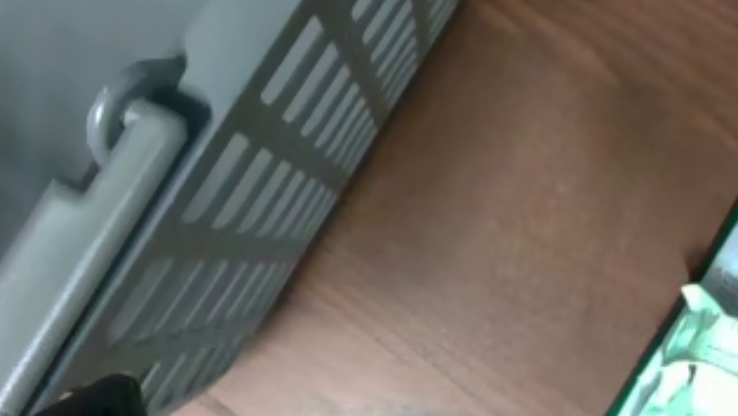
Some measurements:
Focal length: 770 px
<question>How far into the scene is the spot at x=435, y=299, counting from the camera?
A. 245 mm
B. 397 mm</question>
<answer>B</answer>
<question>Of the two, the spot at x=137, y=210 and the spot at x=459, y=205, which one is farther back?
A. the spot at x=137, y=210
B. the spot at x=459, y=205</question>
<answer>B</answer>
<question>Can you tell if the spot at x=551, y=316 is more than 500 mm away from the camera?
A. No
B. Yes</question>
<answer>A</answer>
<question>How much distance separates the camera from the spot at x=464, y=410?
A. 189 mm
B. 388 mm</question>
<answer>B</answer>
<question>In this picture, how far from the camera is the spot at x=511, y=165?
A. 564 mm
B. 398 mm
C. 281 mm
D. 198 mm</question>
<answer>B</answer>
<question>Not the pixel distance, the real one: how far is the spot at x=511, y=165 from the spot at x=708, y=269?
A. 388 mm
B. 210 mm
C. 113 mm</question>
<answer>C</answer>
